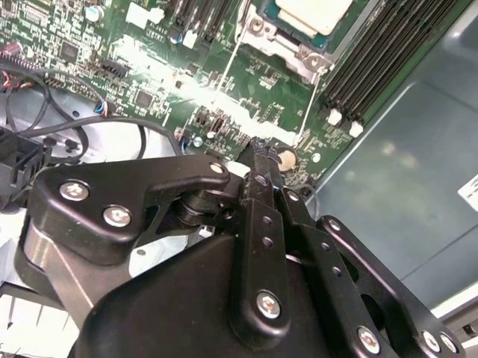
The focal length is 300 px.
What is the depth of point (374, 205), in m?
0.194
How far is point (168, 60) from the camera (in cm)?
21.0
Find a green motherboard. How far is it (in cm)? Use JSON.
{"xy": [127, 48], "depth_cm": 20.6}
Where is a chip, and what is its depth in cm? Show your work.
Position in the image: (69, 52)
Endpoints: (60, 49), (78, 55)
Span in the image = sqrt((78 - 60)^2 + (55 - 49)^2) = 19 px
True span ≈ 1.2 cm
Distance = focal length * true span / span in the image = 300 * 1.2 / 19 = 18.9 cm
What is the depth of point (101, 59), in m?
0.210
